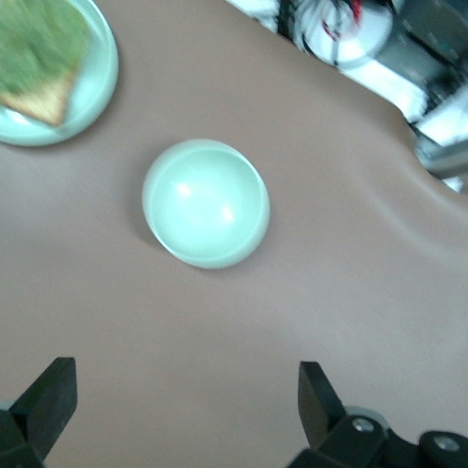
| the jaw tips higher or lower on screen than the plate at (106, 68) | Lower. |
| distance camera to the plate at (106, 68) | 34.7 cm. |
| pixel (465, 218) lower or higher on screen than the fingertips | Higher. |
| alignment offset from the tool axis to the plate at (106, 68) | 8.7 cm to the left / 20.2 cm up. |
